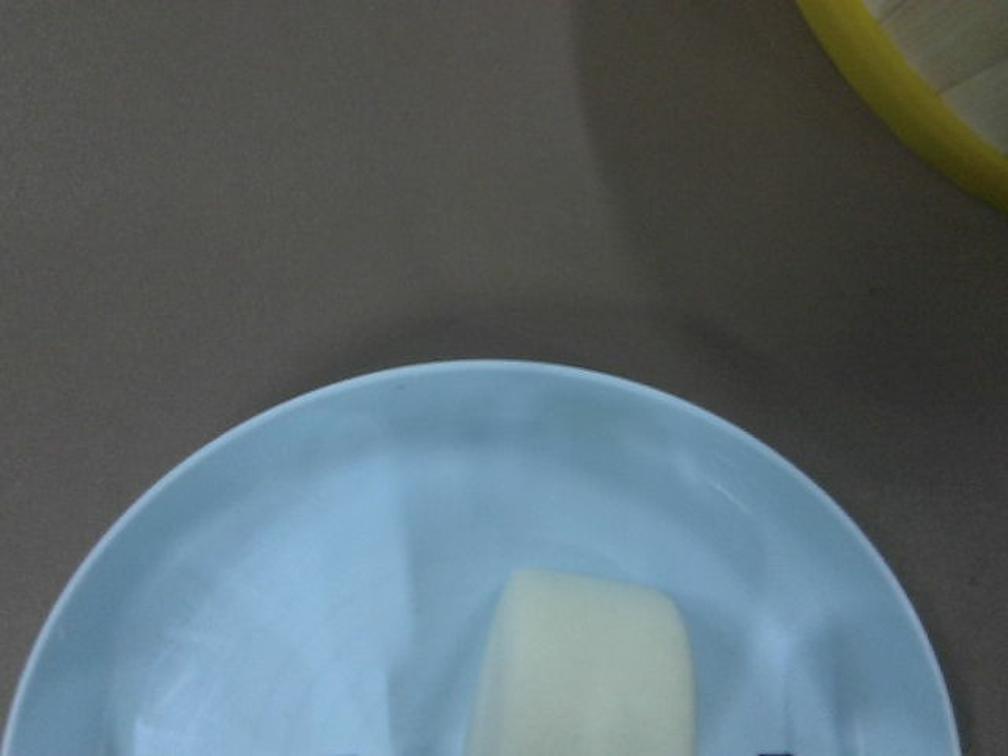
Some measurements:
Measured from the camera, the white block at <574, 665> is 12.8 centimeters away.
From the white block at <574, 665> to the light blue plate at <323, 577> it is 5.7 centimeters.
